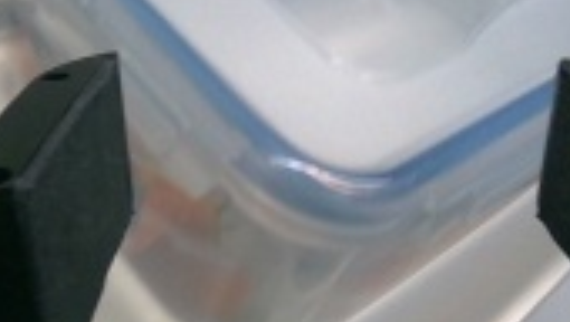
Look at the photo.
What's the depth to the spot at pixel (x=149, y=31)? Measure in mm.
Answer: Roughly 126 mm
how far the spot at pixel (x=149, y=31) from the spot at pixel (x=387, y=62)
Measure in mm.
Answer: Roughly 46 mm
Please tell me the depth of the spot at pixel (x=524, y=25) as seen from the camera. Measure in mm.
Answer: Roughly 167 mm
